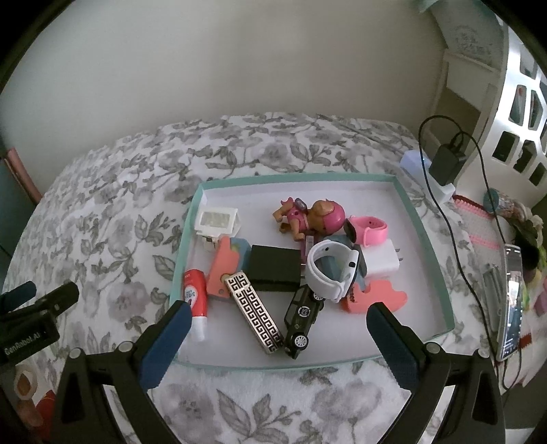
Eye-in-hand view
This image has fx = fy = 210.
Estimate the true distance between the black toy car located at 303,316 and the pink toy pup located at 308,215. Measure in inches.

Roughly 4.3in.

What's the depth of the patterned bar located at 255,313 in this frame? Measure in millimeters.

Estimated at 182mm.

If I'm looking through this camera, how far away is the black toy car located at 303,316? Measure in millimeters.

Its depth is about 172mm.

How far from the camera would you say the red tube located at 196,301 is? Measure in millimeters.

It's roughly 195mm from the lens.

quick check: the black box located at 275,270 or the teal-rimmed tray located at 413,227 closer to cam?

Pretty sure it's the black box.

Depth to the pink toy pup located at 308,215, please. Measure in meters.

About 0.231m.

